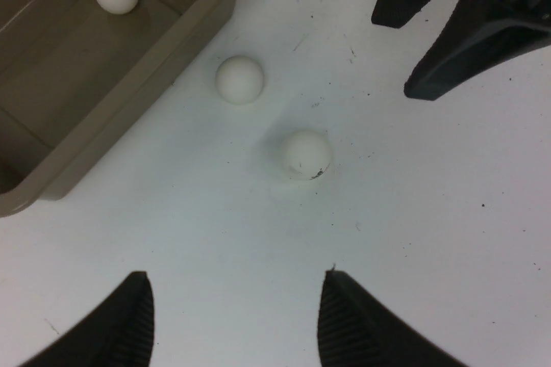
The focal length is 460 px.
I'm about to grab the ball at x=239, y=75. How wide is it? Probably around 41 millimetres.
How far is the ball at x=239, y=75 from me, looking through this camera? It's 380 millimetres away.
